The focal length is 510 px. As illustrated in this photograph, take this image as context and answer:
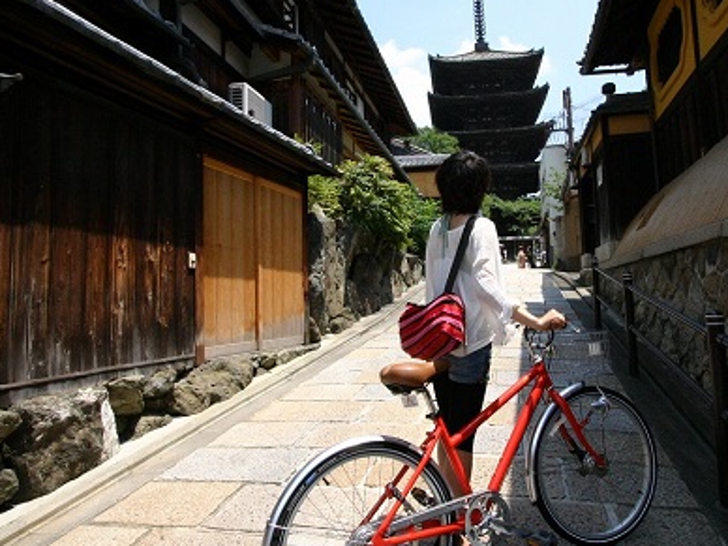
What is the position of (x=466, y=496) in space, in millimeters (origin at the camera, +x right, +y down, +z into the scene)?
(506, 1082, 2437)

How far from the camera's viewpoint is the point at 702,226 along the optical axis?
4.36 m

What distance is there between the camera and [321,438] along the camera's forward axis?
203 inches

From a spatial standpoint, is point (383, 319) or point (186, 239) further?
point (383, 319)

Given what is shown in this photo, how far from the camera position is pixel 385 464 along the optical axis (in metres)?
2.30

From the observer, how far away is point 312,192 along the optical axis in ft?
37.1

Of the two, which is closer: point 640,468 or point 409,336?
point 409,336

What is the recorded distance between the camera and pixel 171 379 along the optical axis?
622cm

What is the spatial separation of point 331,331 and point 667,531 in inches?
338

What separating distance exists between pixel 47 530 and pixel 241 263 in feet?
14.5

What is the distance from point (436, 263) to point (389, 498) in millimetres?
1153

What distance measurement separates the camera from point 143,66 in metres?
4.97

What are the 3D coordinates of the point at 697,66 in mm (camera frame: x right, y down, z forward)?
(4359, -2709, 6016)

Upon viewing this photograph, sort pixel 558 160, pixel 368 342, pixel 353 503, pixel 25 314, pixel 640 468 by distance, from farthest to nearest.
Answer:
pixel 558 160 → pixel 368 342 → pixel 25 314 → pixel 640 468 → pixel 353 503

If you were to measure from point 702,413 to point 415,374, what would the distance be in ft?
11.7

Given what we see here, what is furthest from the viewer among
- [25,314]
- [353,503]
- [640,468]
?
[25,314]

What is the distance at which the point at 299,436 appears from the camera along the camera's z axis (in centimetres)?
530

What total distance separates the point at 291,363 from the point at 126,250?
3.56 metres

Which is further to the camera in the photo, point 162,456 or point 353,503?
point 162,456

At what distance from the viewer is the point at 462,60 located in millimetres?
39197

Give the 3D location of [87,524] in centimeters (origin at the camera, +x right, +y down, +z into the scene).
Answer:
(-190, 176, 392)

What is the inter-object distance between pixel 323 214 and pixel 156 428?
597cm

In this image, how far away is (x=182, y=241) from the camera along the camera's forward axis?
6.66m
